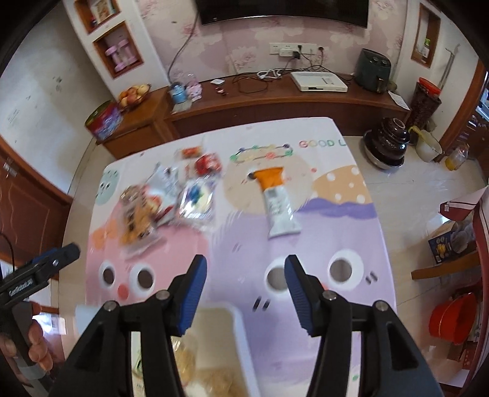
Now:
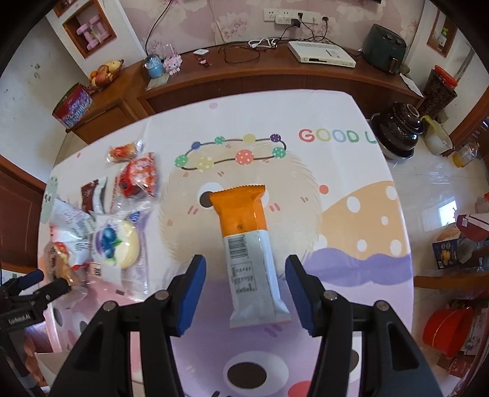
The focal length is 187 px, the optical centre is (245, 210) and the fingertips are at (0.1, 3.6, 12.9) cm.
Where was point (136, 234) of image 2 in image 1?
[210, 193]
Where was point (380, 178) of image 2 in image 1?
[347, 164]
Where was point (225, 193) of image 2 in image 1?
[263, 170]
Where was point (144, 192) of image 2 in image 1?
[213, 172]
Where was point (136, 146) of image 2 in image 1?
[201, 149]
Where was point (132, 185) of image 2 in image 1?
[206, 168]
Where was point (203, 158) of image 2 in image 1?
[247, 156]
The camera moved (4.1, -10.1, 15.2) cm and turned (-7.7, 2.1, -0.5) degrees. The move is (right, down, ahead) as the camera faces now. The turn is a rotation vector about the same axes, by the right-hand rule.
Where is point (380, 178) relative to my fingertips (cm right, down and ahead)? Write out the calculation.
In image 1: (347, 164)
Lens distortion: too large to triangulate
Depth ≈ 17.8 cm
Right of the camera ≈ 16.0 cm
Down from the camera ≈ -3.7 cm
From the fingertips = (right, down, depth) - fingertips = (16.0, -3.7, 17.8) - (0.1, 3.6, 12.9) = (15.9, -7.3, 4.9) cm
Between the fingers? no
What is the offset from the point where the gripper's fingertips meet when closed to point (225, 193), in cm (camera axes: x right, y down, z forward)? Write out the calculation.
In image 1: (263, 170)
Lens distortion: small
Corrected for the turn = (263, 170) rotated by (7.7, -2.1, 0.5) degrees = (257, 143)
Disparity in y = 143 - 193 = -50 px
Pixels from centre = 143 - 210 = -67 px
Depth = (focal length * move down - pixels from centre * move ahead) / disparity = (187 * (-10.1) - (-67) * 15.2) / (-50) = (-1888.7 - (-1018.4)) / (-50) = -870.3 / (-50) = 17.4 cm
Right of the camera = (x - centre x) * depth / focal length = (225 - 245) * 17.4 / 187 = -1.9 cm
Down from the camera = (y - centre y) * depth / focal length = (193 - 210) * 17.4 / 187 = -1.6 cm
From the fingertips = (right, down, depth) - fingertips = (-1.9, -1.6, 17.4) - (0.1, 3.6, 12.9) = (-2.0, -5.2, 4.5) cm
Between the fingers? no
